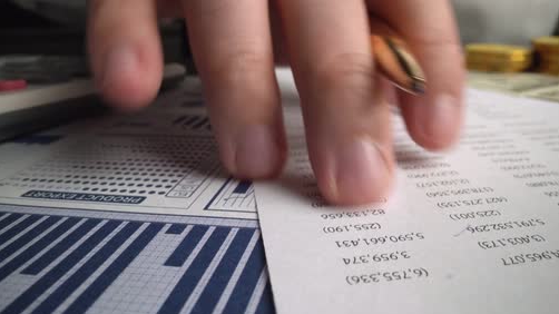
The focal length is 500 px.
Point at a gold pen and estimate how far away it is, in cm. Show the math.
Position in the image: (395, 58)
Opposite edges: (370, 17), (419, 94)
Apparent size = sqrt((419 - 370)**2 + (94 - 17)**2) = 91 px
Physical size ~ 2.8 cm
Distance = focal length * physical size / apparent size = 500 * 2.8 / 91 = 15.4 cm
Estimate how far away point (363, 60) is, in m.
0.169
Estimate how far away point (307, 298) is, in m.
0.122
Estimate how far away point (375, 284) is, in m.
0.126
